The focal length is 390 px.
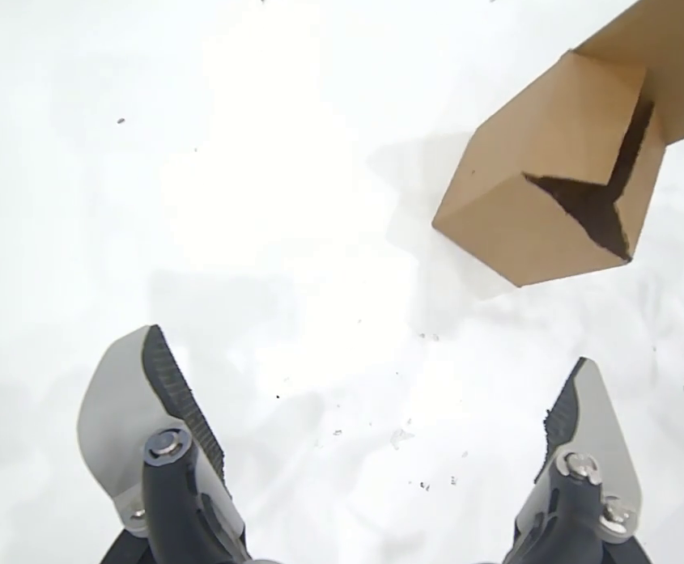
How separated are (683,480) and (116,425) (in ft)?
1.430

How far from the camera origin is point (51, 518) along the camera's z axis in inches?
6.23

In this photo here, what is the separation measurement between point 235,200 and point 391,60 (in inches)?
5.56

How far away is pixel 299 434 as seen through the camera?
0.653 feet

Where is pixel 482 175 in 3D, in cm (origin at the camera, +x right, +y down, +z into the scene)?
(7.7, -5.8, 21.7)

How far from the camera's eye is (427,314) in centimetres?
23.8

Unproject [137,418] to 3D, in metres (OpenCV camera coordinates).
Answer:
(-0.041, 0.027, 0.076)

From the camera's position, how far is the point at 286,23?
0.246 metres

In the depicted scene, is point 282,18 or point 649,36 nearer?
point 649,36

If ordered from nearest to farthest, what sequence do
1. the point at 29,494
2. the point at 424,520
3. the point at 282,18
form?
1. the point at 29,494
2. the point at 424,520
3. the point at 282,18

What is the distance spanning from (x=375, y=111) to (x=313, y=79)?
1.60 inches

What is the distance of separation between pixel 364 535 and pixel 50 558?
0.150 m

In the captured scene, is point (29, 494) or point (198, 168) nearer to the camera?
point (29, 494)

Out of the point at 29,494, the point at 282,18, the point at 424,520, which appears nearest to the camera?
the point at 29,494

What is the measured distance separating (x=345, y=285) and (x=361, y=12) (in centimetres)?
17.6

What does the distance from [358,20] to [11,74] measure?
0.621 feet

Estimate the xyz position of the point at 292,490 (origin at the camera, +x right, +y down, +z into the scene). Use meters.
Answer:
(-0.027, 0.109, 0.192)

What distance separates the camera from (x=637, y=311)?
302 millimetres

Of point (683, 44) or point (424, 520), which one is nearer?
point (683, 44)

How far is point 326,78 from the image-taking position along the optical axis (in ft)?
0.812

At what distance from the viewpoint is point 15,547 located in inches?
5.96

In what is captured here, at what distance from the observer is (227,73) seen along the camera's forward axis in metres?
0.228

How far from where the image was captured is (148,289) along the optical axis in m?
0.192
